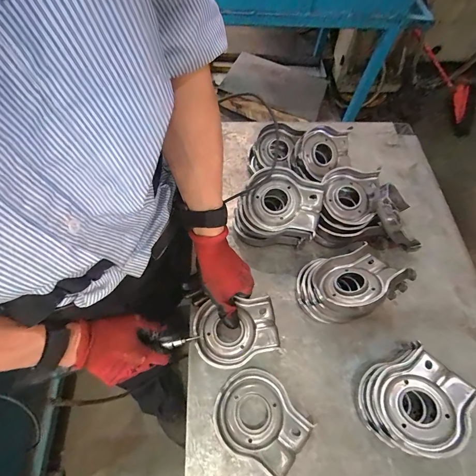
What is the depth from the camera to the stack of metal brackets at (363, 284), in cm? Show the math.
Opposite edges: (298, 305), (413, 269)
Real span across the line of sight ~ 18.9 cm
Apparent span = sqrt((413 - 298)**2 + (305 - 269)**2) = 121 px
Focal length ~ 290 px
Distance from the camera = focal length * real span / apparent span = 290 * 18.9 / 121 = 45.3 cm
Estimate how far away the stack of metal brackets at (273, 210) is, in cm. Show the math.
Opposite edges: (234, 209), (321, 209)
Real span across the line of sight ~ 15.0 cm
Apparent span = 321 - 234 = 87 px
Distance from the camera = focal length * real span / apparent span = 290 * 15.0 / 87 = 50.0 cm
